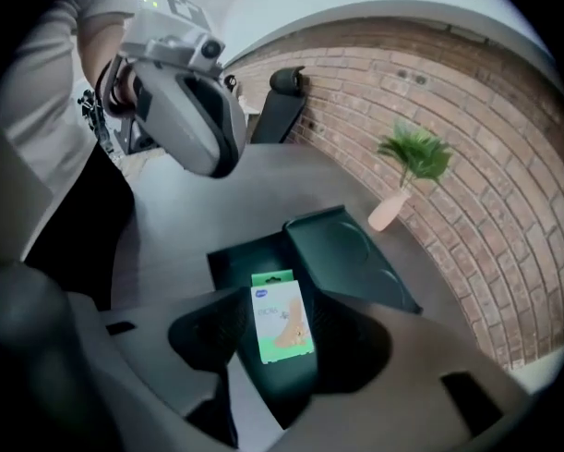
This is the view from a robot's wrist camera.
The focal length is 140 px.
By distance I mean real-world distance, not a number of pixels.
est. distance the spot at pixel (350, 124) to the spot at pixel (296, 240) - 61.9 centimeters
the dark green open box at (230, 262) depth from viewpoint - 23.4 centimeters
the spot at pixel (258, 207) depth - 34.3 centimeters
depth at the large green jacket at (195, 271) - no large green jacket in this image
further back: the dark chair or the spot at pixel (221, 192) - the dark chair
